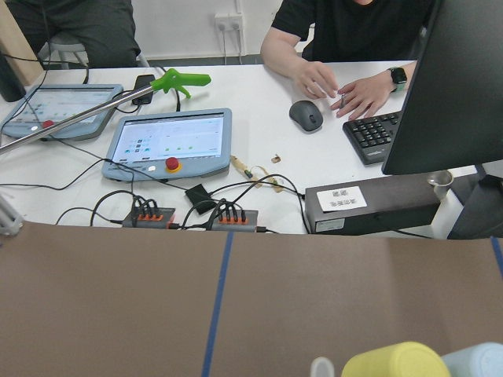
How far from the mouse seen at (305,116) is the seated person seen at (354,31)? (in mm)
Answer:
Just about 394 mm.
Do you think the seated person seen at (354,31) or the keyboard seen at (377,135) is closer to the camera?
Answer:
The closer one is the keyboard.
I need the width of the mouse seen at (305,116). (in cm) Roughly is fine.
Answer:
roughly 6 cm
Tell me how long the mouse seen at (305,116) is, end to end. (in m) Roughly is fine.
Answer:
That's around 0.09 m.
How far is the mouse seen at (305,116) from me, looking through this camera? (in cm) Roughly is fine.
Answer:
Depth: 89 cm.
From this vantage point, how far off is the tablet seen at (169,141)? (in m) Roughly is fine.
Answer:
Its depth is about 0.87 m.
